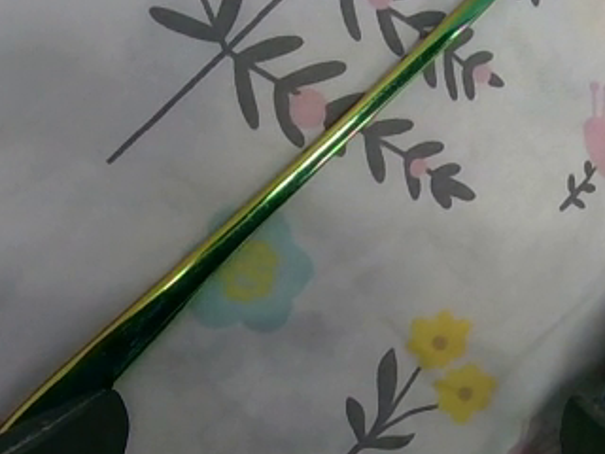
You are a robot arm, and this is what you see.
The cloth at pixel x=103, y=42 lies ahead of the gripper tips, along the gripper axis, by 1.6 inches.
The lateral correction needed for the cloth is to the left.
